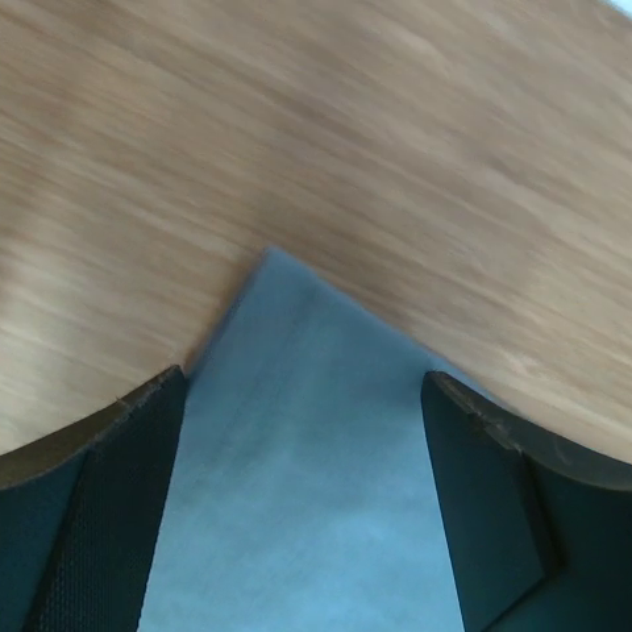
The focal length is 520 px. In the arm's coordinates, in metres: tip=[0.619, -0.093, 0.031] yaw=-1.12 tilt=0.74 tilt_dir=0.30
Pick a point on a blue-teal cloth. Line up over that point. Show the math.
Blue-teal cloth: pixel (304, 526)
Going straight down, the gripper lands at: (303, 375)
Error right in the picture ≈ 0.000 m
Error up in the picture ≈ -0.050 m
Picture right, in the arm's axes = (cos(yaw), sin(yaw)) = (cos(-1.12), sin(-1.12)) = (0.436, -0.900)
Picture up, in the arm's axes = (-sin(yaw), cos(yaw)) = (0.900, 0.436)
Move = error right × picture right + error up × picture up = 0.000 × (0.436, -0.900) + (-0.050) × (0.900, 0.436) = (-0.045, -0.022) m
Target = tip + move = (0.619, -0.093) + (-0.045, -0.022) = (0.574, -0.115) m
Distance to move = √((-0.045)² + (-0.022)²) = 0.050 m
Already lined up (within 0.02 m)? 0.050 ≥ 0.02, so no
